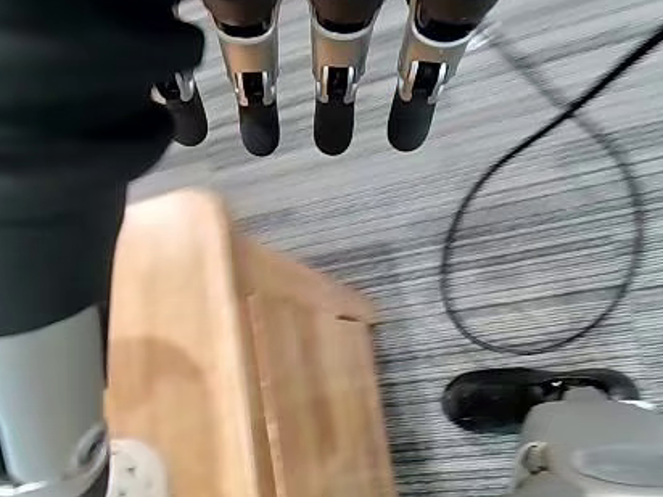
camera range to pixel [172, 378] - 210 mm
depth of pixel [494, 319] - 576 mm
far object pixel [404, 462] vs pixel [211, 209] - Pixel [404, 462]
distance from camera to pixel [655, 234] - 563 mm
